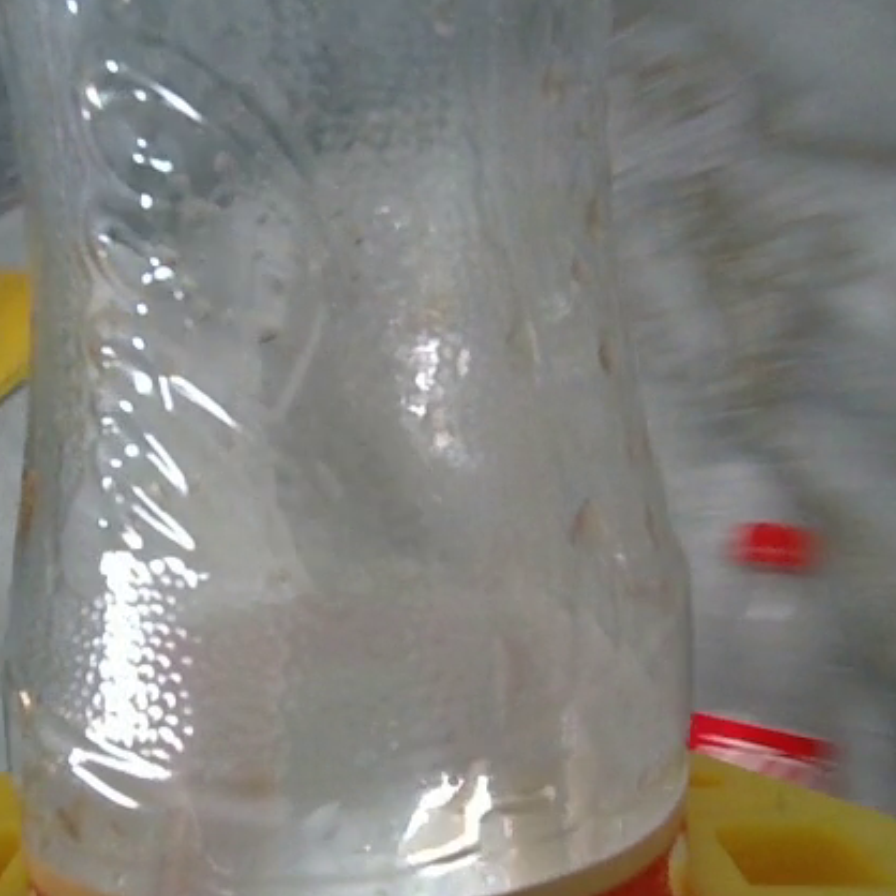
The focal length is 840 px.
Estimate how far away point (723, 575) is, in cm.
39.1
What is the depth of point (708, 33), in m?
0.462
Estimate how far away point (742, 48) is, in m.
0.452
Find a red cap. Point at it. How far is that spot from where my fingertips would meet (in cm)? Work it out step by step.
Where the fingertips would meet: at (376, 780), depth: about 9.3 cm
Red cap: at (766, 547), depth: about 34.8 cm
Ahead = object depth - fingertip depth = 34.8 - 9.3 = 25.5 cm
Right of the fingertips: about 16.5 cm
Down from the fingertips: about 0.0 cm
Total distance = sqrt(ahead^2 + right^2 + down^2) = sqrt(25.5^2 + 16.5^2 + 0.0^2) = 30.4 cm
